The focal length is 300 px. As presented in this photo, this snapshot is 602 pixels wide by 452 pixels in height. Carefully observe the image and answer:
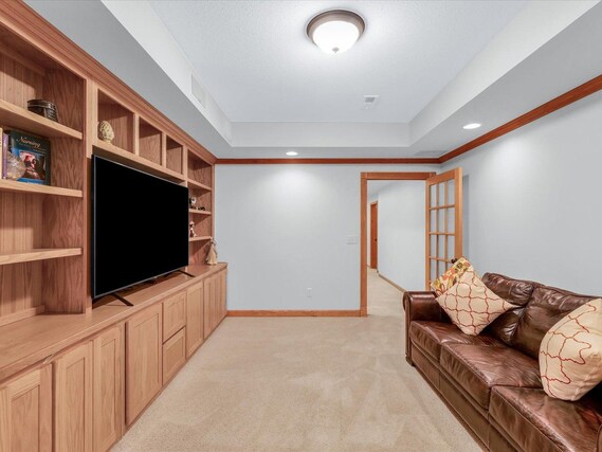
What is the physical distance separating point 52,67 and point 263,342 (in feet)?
10.1

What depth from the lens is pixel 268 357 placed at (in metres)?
3.14

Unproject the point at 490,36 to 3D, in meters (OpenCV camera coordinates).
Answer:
(1.34, -1.34, 2.12)

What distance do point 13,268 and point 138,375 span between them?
1.00 m

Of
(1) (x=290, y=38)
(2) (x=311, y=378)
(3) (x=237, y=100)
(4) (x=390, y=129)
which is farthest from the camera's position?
(4) (x=390, y=129)

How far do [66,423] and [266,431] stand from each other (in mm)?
1139

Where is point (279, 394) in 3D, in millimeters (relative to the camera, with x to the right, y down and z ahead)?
(-170, 1364, 2451)

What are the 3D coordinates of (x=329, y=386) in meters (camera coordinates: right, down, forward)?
(0.24, 1.36, 2.56)

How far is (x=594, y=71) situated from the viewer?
1984 mm

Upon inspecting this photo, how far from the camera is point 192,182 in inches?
145

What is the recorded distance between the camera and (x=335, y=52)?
6.95ft

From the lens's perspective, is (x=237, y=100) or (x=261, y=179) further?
(x=261, y=179)

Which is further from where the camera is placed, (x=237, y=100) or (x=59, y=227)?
(x=237, y=100)

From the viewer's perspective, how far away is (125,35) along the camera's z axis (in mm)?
1589

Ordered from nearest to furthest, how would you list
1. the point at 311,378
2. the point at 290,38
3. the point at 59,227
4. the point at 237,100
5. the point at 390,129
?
1. the point at 59,227
2. the point at 290,38
3. the point at 311,378
4. the point at 237,100
5. the point at 390,129

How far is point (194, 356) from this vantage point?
3.14 m

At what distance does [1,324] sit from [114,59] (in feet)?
5.14

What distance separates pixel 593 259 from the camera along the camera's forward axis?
7.12 feet

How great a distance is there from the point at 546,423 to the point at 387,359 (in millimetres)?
1785

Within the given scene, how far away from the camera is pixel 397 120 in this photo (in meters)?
3.86

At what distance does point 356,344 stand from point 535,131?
2.77m

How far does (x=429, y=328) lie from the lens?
2587 millimetres
